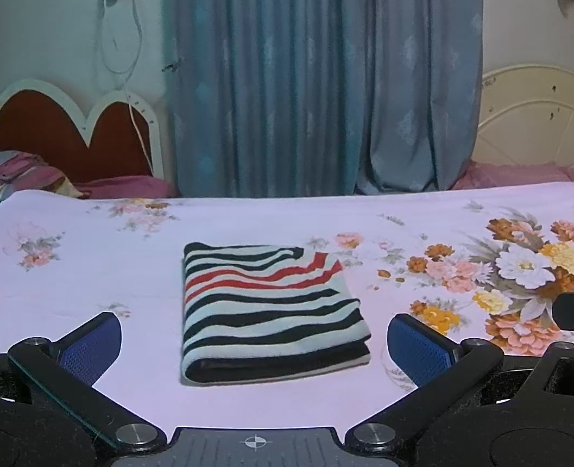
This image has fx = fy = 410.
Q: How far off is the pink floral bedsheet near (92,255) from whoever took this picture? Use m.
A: Looks like 0.67 m.
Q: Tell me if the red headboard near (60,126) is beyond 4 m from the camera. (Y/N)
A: N
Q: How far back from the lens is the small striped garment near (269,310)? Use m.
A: Close to 0.50 m.
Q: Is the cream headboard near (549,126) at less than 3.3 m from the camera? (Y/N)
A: Y
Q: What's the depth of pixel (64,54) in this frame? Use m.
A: 1.67 m.
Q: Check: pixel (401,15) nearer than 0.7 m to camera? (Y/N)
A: N
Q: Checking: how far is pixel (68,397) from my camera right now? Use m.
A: It's about 0.07 m away.
